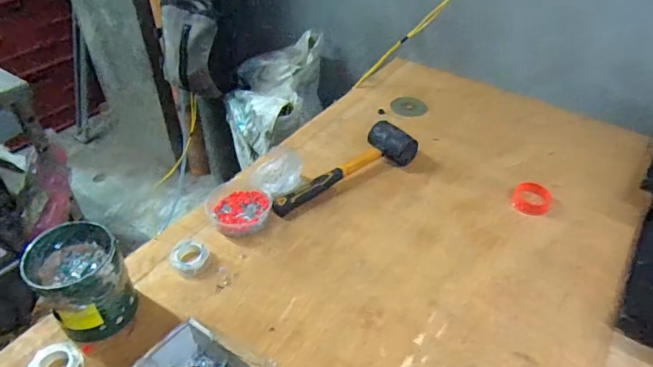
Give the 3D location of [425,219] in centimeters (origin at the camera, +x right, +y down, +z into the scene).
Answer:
(17.8, 6.5, 82.0)

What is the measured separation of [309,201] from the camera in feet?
2.770

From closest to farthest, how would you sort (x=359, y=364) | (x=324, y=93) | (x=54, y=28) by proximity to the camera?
(x=359, y=364) < (x=324, y=93) < (x=54, y=28)

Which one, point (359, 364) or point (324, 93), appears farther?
point (324, 93)

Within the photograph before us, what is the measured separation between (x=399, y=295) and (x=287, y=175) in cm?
28.8

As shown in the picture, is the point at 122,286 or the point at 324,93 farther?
the point at 324,93

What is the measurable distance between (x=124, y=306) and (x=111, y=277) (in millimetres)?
65

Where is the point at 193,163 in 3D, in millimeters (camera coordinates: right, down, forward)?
(-528, -79, 1814)

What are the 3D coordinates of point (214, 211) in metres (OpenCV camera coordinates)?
(-0.198, 0.050, 0.809)

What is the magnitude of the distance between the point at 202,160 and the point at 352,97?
0.863 m

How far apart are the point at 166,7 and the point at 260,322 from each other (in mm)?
990

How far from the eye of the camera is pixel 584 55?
3.575 feet

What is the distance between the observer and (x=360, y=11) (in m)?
1.362

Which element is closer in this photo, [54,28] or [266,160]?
[266,160]

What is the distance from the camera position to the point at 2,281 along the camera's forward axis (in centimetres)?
151.0

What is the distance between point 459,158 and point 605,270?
336 millimetres

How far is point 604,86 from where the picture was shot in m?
1.069

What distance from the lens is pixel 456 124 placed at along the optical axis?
42.12 inches

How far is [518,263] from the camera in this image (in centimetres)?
74.4

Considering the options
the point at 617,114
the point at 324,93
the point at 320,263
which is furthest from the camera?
the point at 324,93

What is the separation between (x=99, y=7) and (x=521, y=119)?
1.573 m

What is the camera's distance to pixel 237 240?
77.0 cm

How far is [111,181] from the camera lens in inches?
82.70
